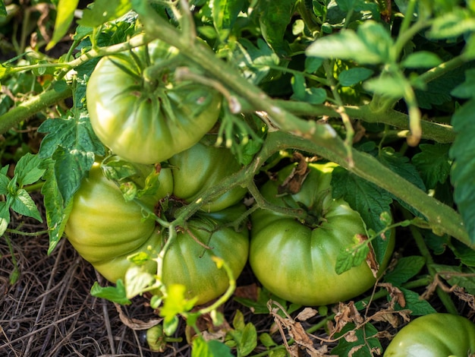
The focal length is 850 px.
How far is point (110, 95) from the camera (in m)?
0.454
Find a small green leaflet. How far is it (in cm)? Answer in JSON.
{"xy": [70, 150], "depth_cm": 49.9}
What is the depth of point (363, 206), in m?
0.519
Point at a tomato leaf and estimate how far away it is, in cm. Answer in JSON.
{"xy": [363, 202], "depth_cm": 52.0}
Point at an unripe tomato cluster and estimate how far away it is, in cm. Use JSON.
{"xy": [184, 179], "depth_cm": 53.7}
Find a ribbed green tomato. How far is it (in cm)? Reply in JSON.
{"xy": [135, 233], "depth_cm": 52.7}
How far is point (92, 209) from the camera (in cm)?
51.9
